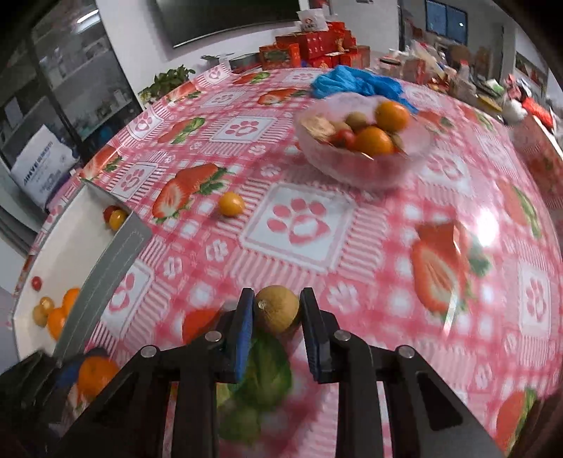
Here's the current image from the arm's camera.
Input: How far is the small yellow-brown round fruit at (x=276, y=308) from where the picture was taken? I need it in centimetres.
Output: 10.1 cm
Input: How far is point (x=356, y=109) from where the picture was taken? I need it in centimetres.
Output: 19.1 cm
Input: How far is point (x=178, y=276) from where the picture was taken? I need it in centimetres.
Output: 15.7 cm
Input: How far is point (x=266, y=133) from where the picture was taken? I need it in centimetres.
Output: 24.5 cm
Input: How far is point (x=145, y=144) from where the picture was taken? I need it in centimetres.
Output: 31.5 cm
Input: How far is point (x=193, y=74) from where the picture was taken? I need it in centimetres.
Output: 131.0 cm
